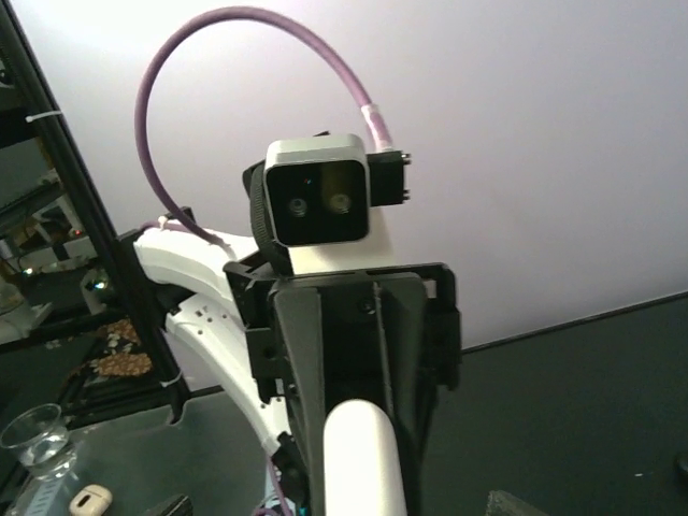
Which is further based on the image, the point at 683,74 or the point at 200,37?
the point at 683,74

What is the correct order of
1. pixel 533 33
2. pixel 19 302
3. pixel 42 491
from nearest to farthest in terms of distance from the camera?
pixel 533 33, pixel 42 491, pixel 19 302

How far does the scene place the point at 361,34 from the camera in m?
0.617

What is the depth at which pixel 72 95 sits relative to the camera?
60.6 centimetres

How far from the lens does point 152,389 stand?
86.6 centimetres

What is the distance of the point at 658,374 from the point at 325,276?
0.639 m

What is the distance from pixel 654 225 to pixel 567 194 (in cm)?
17.8

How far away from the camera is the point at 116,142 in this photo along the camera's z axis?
638 millimetres

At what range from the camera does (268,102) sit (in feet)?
2.101

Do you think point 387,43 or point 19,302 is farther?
point 19,302

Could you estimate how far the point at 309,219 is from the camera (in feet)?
0.651

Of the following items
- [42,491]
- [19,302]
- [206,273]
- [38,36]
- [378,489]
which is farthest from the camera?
[19,302]

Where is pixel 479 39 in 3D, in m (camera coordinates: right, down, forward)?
(0.185, -0.298, 0.639)

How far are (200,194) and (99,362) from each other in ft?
1.777

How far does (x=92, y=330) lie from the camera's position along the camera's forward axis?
117.5 centimetres

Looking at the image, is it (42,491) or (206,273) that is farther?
(42,491)

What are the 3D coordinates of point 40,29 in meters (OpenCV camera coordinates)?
(-0.384, -0.289, 0.569)

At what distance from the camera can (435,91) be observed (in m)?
0.658

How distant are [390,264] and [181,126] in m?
0.525

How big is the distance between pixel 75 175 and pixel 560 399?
2.431 feet

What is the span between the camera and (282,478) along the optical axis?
485 mm

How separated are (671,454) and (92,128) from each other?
0.830 m

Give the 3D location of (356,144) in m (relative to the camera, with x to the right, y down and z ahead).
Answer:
(0.005, -0.047, 0.192)
